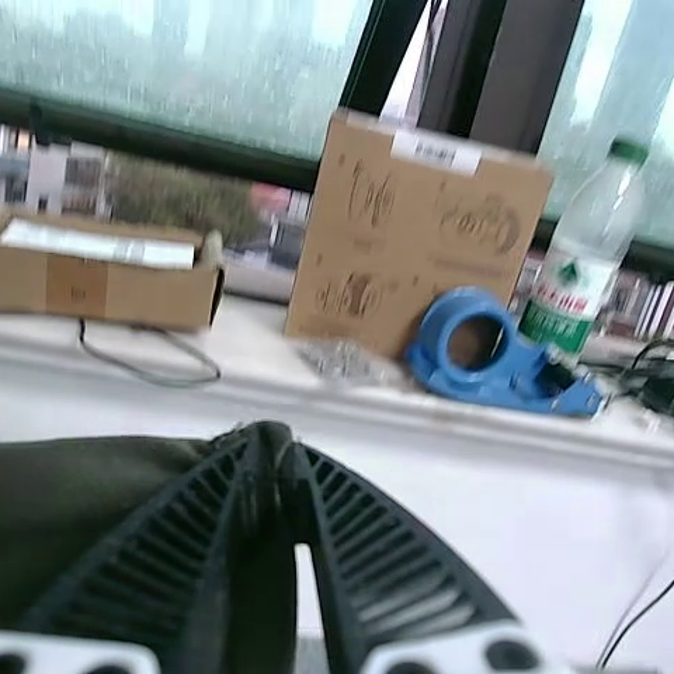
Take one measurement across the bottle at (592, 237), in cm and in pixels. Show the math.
Physical size ~ 17.9 cm
Edge pixels: (549, 344), (631, 142)
Size in the image = sqrt((631 - 549)**2 + (344 - 142)**2) = 218 px
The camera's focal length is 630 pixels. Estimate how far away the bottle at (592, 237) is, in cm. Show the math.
Distance = focal length * physical size / size in the image = 630 * 17.9 / 218 = 51.7 cm
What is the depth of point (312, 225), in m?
0.52
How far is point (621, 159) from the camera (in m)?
0.52
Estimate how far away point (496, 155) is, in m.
0.51
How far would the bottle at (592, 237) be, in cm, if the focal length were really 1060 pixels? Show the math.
Distance = focal length * physical size / size in the image = 1060 * 17.9 / 218 = 87.0 cm
